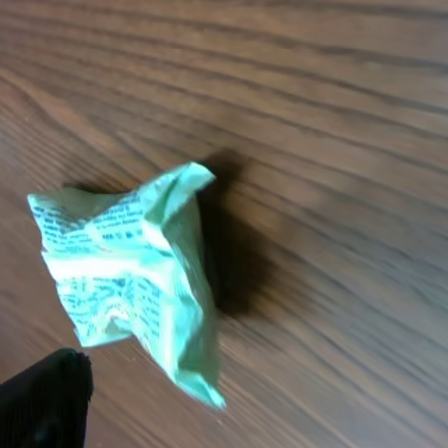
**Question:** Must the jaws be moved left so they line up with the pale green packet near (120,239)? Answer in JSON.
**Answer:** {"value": true}

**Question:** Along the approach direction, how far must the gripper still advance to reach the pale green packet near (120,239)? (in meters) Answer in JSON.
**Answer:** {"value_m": 0.058}

